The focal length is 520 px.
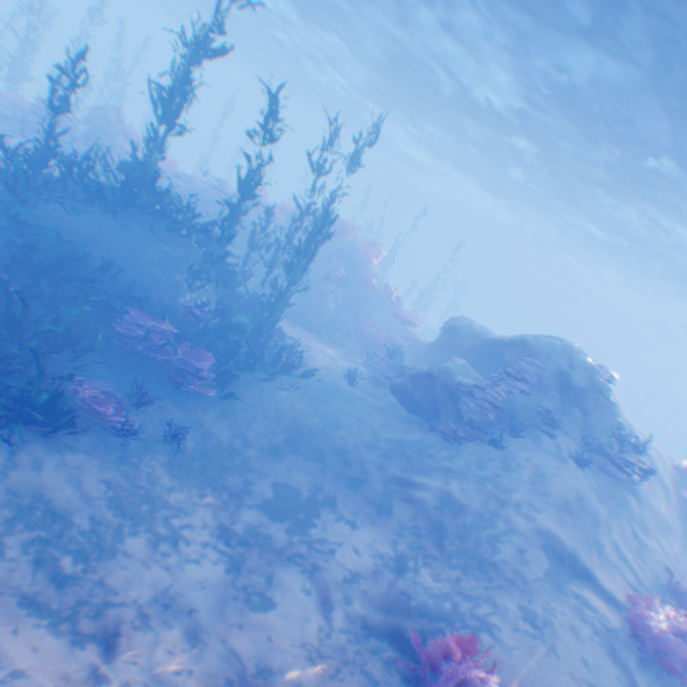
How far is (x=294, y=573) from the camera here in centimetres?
858

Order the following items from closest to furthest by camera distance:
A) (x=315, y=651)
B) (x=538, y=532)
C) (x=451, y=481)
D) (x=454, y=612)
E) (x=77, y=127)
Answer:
(x=315, y=651), (x=454, y=612), (x=538, y=532), (x=451, y=481), (x=77, y=127)

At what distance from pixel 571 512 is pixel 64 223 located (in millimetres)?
12727

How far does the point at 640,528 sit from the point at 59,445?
13.0 metres

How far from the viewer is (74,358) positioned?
1040 cm

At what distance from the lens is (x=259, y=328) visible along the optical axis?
1435cm

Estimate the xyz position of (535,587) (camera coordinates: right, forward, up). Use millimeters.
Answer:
(3587, 9237, -4570)

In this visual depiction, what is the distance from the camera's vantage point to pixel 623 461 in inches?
496

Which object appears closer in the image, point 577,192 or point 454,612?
point 454,612

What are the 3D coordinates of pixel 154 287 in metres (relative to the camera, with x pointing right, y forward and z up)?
(-4.33, 12.62, 1.23)

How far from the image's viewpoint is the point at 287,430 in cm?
1198

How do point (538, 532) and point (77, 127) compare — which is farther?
point (77, 127)

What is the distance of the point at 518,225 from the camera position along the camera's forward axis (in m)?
50.4

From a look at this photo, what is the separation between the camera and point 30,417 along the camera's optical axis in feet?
27.6

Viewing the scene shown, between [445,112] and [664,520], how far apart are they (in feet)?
82.7

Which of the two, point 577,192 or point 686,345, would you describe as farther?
point 686,345

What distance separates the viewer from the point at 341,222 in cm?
2540

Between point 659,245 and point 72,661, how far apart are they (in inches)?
1345

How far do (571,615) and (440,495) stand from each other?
10.8 ft

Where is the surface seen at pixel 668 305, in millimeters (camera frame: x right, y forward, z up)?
(28907, 45237, 3188)

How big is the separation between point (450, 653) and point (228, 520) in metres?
4.24

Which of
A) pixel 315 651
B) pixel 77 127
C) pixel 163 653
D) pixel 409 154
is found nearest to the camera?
pixel 163 653

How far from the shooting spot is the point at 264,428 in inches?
462
